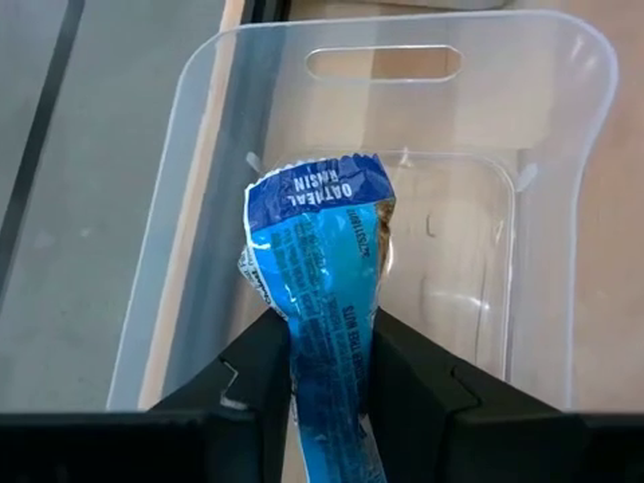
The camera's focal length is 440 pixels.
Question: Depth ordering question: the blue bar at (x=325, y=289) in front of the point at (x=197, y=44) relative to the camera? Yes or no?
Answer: yes

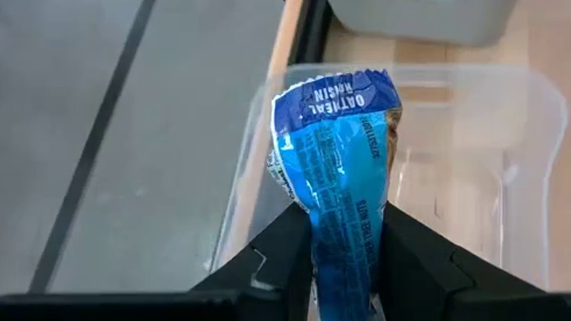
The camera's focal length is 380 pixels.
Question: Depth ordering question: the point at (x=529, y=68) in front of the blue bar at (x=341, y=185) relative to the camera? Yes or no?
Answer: no

